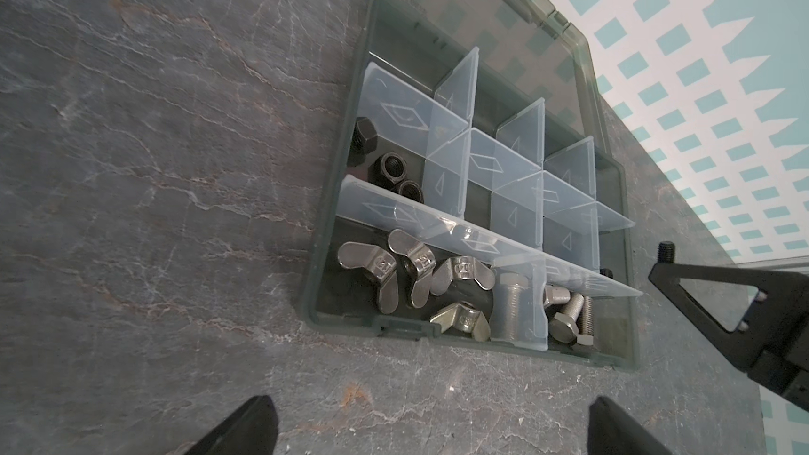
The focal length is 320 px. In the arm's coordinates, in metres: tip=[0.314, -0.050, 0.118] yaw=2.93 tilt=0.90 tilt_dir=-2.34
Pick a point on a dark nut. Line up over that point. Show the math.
Dark nut: pixel (408, 185)
Where the gripper would land: (318, 374)
Error right in the image ≈ 0.049 m
Error up in the image ≈ 0.116 m
Image right, in the arm's axes = (cos(yaw), sin(yaw)) = (cos(2.93), sin(2.93)) = (-0.978, 0.210)
Image up, in the arm's axes = (-sin(yaw), cos(yaw)) = (-0.210, -0.978)
Move = error right * image right + error up * image up = 0.049 * (-0.978, 0.210) + 0.116 * (-0.210, -0.978) = (-0.072, -0.103) m
Goal = tip + move = (0.314, -0.050) + (-0.072, -0.103) = (0.242, -0.153) m
Length of the move = sqrt((-0.072)^2 + (-0.103)^2) = 0.126 m
Lined up before the move (within 0.02 m)? 0.126 >= 0.02, so no
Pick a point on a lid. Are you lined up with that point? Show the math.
Lid: pixel (479, 1)
Where the gripper would land: (318, 374)
Error right in the image ≈ 0.140 m
Error up in the image ≈ 0.338 m
Image right, in the arm's axes = (cos(yaw), sin(yaw)) = (cos(2.93), sin(2.93)) = (-0.978, 0.210)
Image up, in the arm's axes = (-sin(yaw), cos(yaw)) = (-0.210, -0.978)
Move = error right * image right + error up * image up = 0.140 * (-0.978, 0.210) + 0.338 * (-0.210, -0.978) = (-0.208, -0.301) m
Goal = tip + move = (0.314, -0.050) + (-0.208, -0.301) = (0.106, -0.351) m
Length of the move = sqrt((-0.208)^2 + (-0.301)^2) = 0.366 m
Lined up (within 0.02 m)? 0.366 >= 0.02, so no
